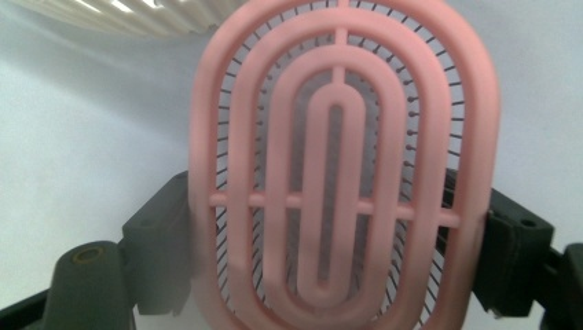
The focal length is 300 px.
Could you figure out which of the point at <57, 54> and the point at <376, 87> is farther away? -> the point at <57, 54>
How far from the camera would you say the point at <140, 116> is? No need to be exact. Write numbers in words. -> four inches
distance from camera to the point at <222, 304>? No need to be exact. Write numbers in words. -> three inches
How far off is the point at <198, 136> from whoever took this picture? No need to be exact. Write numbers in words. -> three inches
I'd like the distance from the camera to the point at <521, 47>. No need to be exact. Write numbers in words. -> four inches
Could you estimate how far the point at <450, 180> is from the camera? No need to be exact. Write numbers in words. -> three inches
